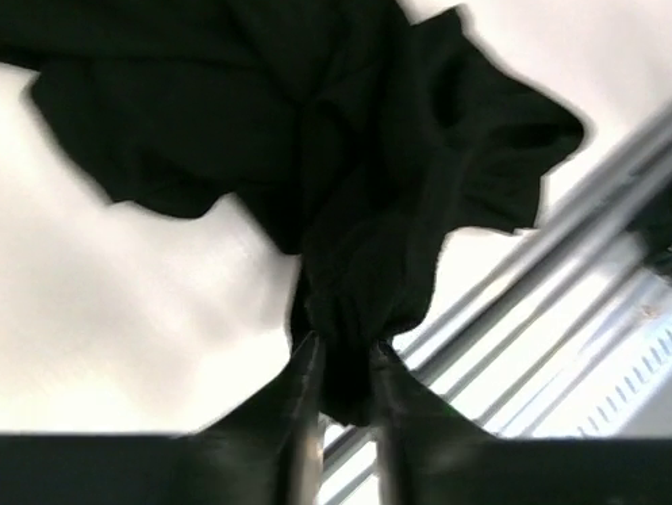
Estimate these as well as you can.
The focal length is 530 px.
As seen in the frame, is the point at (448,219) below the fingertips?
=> No
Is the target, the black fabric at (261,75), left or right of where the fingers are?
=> left
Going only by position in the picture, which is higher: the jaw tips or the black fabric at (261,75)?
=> The black fabric at (261,75)
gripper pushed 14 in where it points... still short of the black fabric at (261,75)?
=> No
